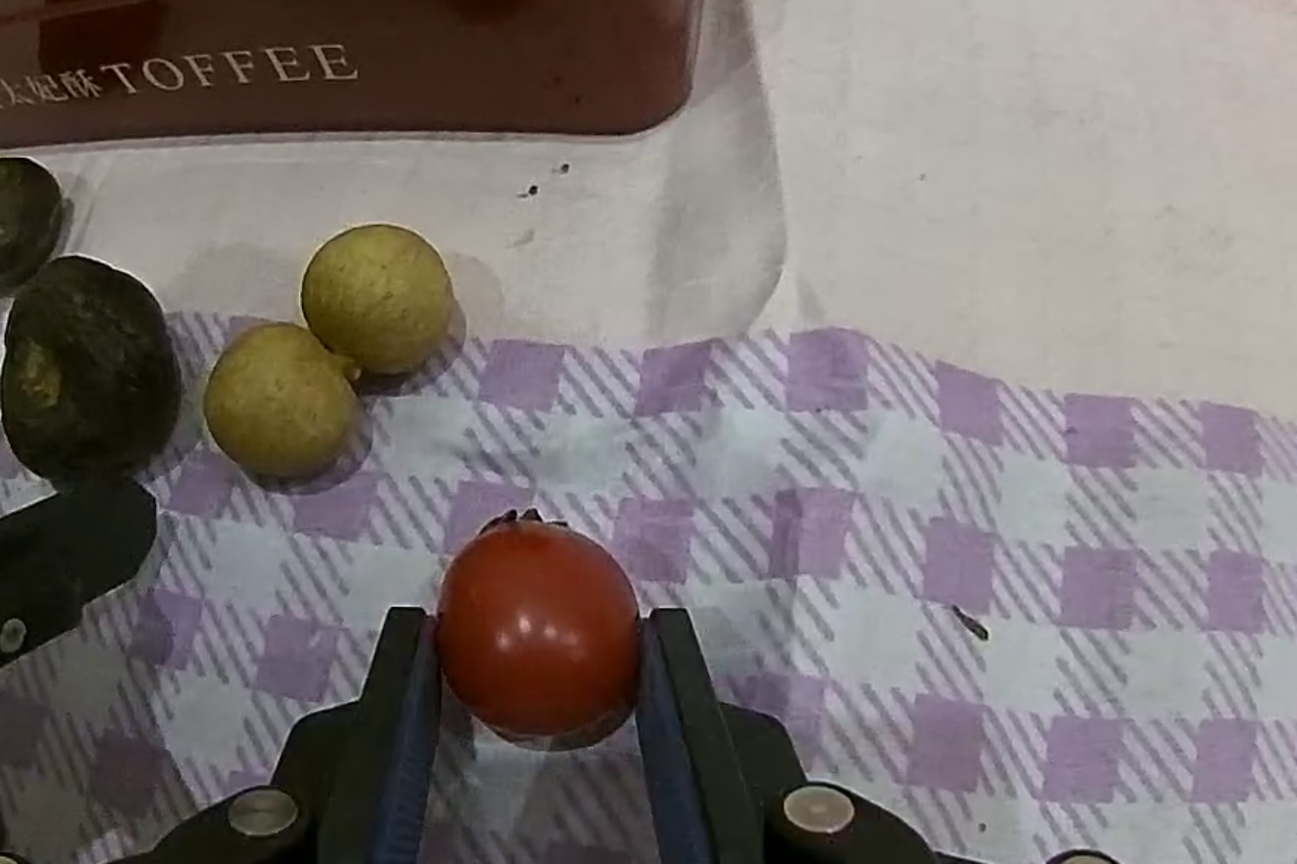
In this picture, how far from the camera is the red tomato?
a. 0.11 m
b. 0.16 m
a
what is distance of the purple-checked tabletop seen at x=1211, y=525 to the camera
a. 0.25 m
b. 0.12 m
b
